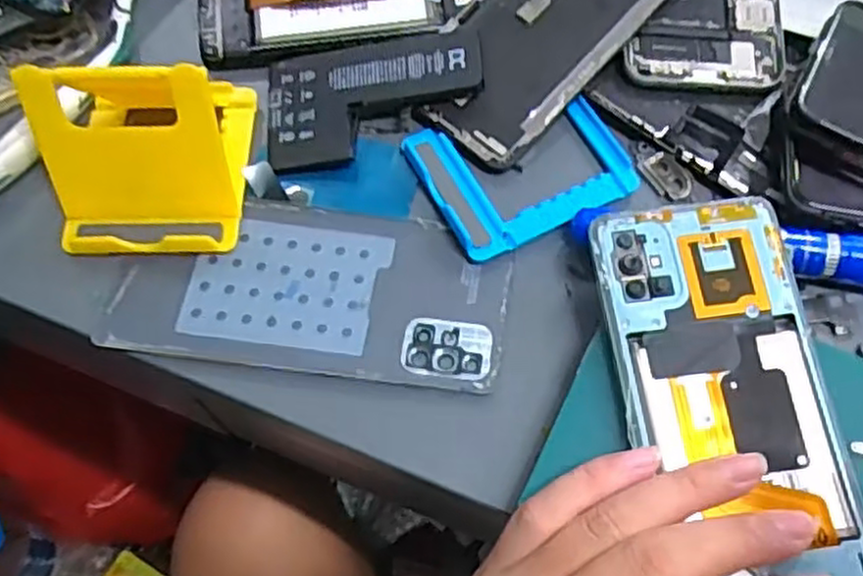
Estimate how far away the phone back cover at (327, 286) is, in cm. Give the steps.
Opposite edges: (126, 267), (507, 315)
Real size ≈ 15.3 cm
Apparent size = √((507 - 126)² + (315 - 267)²) = 384 px
Focal length ≈ 750 px
Distance = focal length × real size / apparent size = 750 × 15.3 / 384 = 29.9 cm
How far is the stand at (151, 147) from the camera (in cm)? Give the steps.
Opposite edges: (18, 96), (257, 96)
Real size ≈ 9.3 cm
Apparent size = 257 - 18 = 239 px
Distance = focal length × real size / apparent size = 750 × 9.3 / 239 = 29.2 cm
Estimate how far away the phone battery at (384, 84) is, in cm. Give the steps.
Opposite edges: (267, 120), (482, 82)
Real size ≈ 9.4 cm
Apparent size = √((482 - 267)² + (120 - 82)²) = 218 px
Distance = focal length × real size / apparent size = 750 × 9.4 / 218 = 32.3 cm
